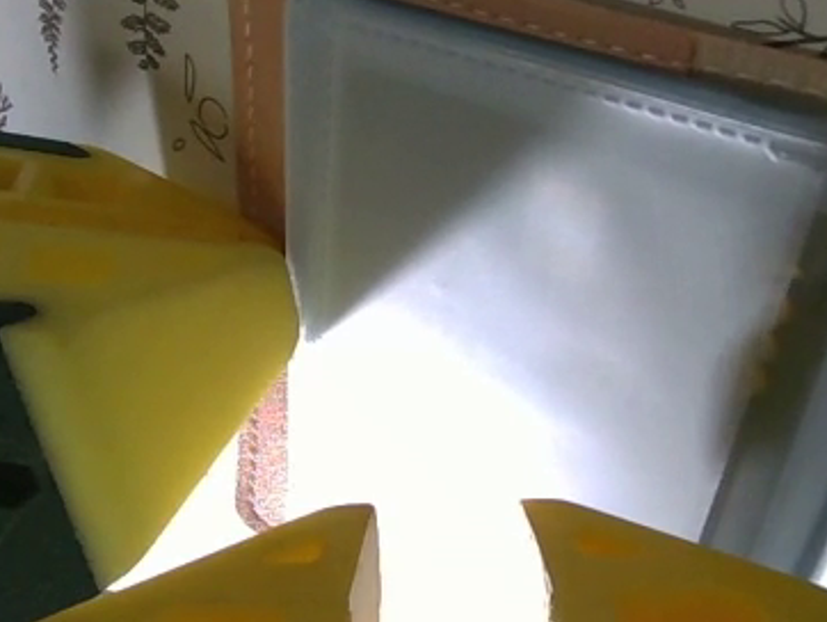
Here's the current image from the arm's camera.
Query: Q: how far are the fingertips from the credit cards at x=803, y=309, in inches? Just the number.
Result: 1.7
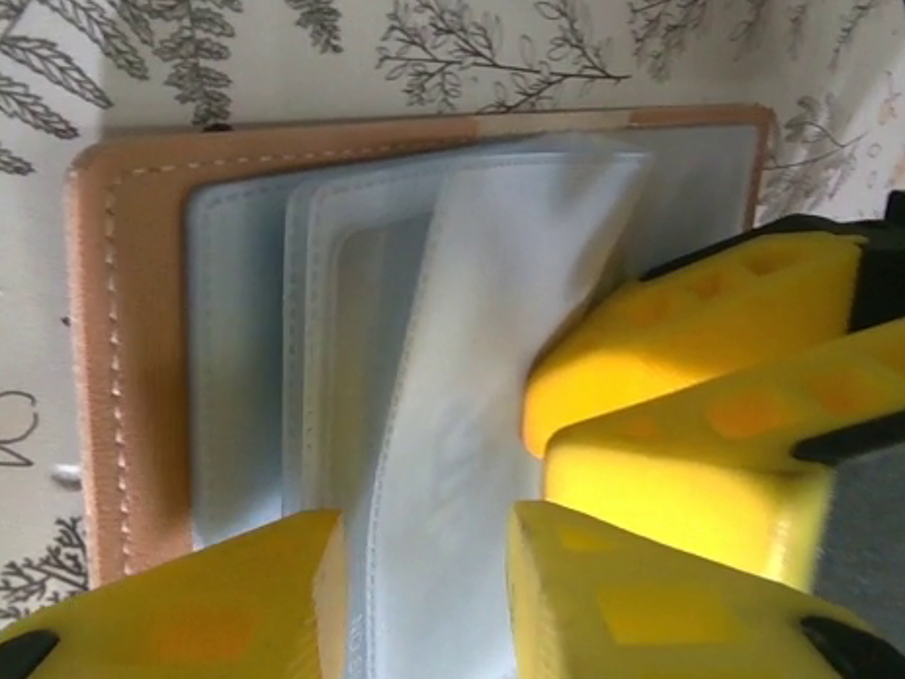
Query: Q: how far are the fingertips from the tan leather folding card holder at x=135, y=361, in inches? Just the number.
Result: 1.6
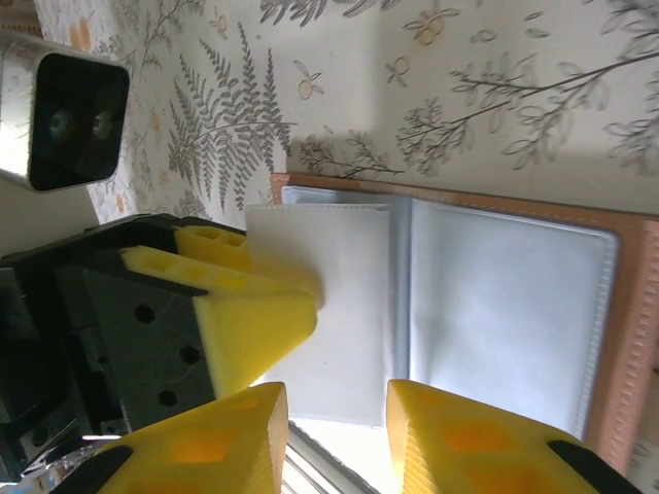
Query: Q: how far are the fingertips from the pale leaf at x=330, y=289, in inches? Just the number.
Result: 2.5
